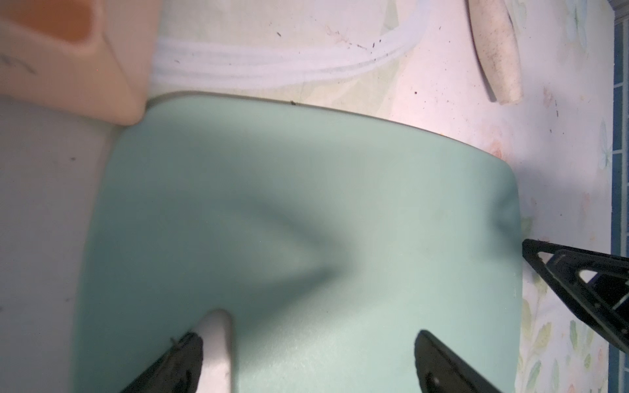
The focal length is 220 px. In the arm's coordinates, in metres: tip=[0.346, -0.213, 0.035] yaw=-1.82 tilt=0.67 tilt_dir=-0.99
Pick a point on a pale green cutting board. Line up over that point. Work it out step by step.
Pale green cutting board: at (333, 224)
Where the gripper would land: (289, 308)
Gap right in the picture ≈ 0.026 m
Gap up in the picture ≈ 0.040 m
Picture right, in the arm's axes = (cos(yaw), sin(yaw)) = (cos(-1.82), sin(-1.82)) = (-0.247, -0.969)
Picture up, in the arm's axes = (-sin(yaw), cos(yaw)) = (0.969, -0.247)
Move = gap right · picture right + gap up · picture up = 0.026 · (-0.247, -0.969) + 0.040 · (0.969, -0.247) = (0.032, -0.035) m
Goal = tip + move = (0.346, -0.213) + (0.032, -0.035) = (0.378, -0.248) m
Distance to move = √(0.032² + (-0.035)²) = 0.047 m
Lined up before moving (within 0.02 m)? 0.047 ≥ 0.02, so no
